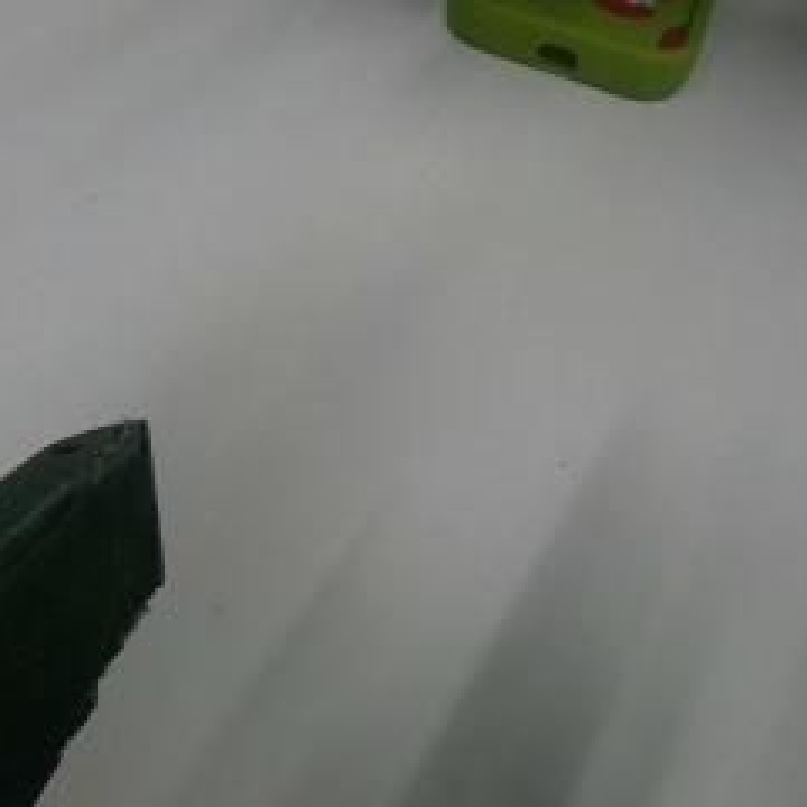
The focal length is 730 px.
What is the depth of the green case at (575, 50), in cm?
21.0
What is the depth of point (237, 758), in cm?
11.7
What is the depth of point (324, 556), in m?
0.135
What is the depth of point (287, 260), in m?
0.169
